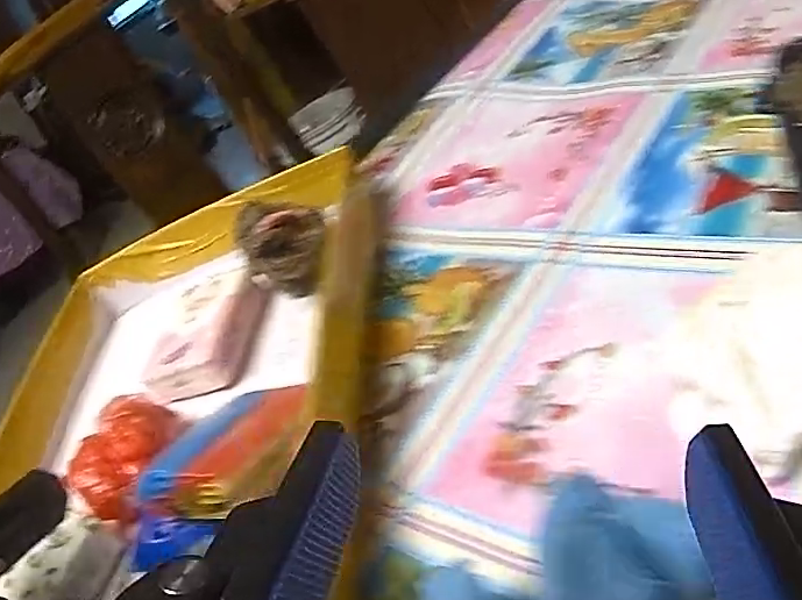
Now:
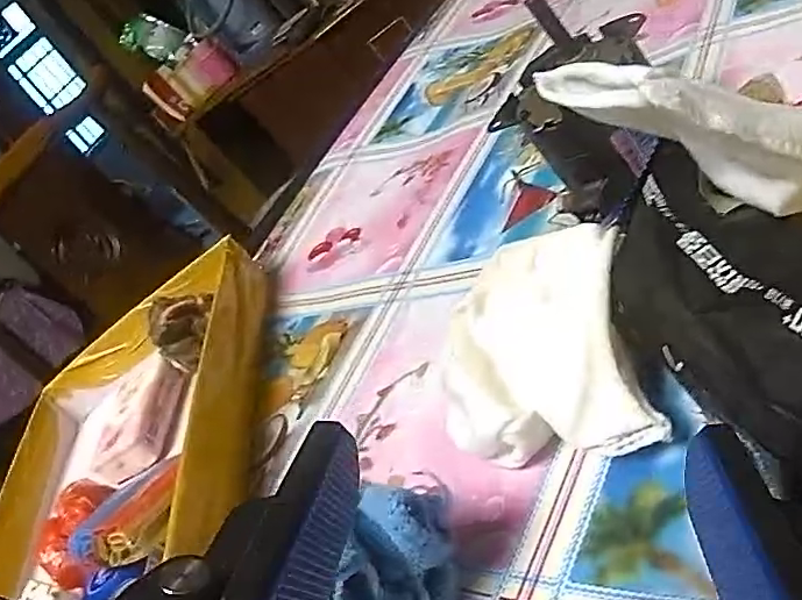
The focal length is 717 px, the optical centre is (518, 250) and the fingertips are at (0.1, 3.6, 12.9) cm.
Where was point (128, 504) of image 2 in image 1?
[224, 445]
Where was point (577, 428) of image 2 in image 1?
out of view
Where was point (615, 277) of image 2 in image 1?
out of view
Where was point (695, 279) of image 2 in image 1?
out of view
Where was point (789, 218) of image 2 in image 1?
out of view
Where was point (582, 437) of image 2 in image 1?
out of view
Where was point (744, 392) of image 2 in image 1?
out of view
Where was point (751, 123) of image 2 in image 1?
out of view
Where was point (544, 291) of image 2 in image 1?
out of view
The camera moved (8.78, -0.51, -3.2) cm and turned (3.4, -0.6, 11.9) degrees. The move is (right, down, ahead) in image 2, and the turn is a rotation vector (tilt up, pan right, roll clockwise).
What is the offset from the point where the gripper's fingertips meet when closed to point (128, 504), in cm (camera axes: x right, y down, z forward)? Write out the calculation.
Same point in image 1: (224, 445)
Lens distortion: too large to triangulate
Depth ≈ 28.0 cm
Right of the camera ≈ -18.0 cm
Down from the camera ≈ 11.7 cm
From the fingertips = (right, down, depth) - fingertips = (-18.0, 11.7, 28.0) - (0.1, 3.6, 12.9) = (-18.1, 8.1, 15.1) cm
Would the fingertips close on that exact spot? no
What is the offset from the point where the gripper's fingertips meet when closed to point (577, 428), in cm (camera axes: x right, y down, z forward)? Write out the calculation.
Same point in image 1: out of view, so can't triangulate
Depth ≈ 20.1 cm
Right of the camera = (x - centre x) × depth / focal length = (577 - 518) × 20.1 / 717 = 1.7 cm
Down from the camera = (y - centre y) × depth / focal length = (428 - 250) × 20.1 / 717 = 5.0 cm
From the fingertips = (right, down, depth) - fingertips = (1.7, 5.0, 20.1) - (0.1, 3.6, 12.9) = (1.6, 1.4, 7.2) cm
Would the fingertips close on that exact spot? no
